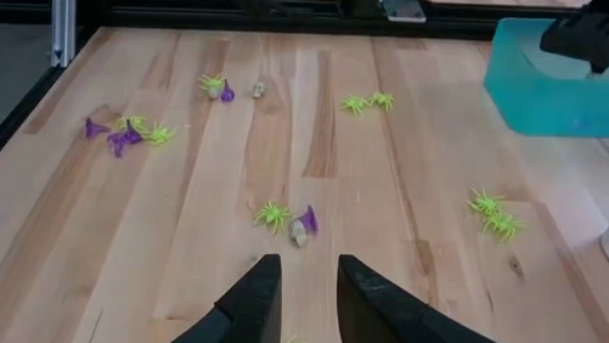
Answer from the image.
Whether the teal bin at (556, 101) is to the gripper's right.
[a] Yes [b] No
a
I'm the arm. In my wrist camera, how far is the teal bin at (556, 101) above or below where I'm pointing?
[a] up by 0.023m [b] down by 0.023m
a
How far is the green spider at (275, 213) from my fingertips?
[a] 0.489m [b] 0.323m [c] 0.739m [d] 0.214m
d
how far ahead of the gripper tips is the teal bin at (556, 101) along its axis
[a] 0.445m [b] 0.706m [c] 0.280m [d] 0.177m
c
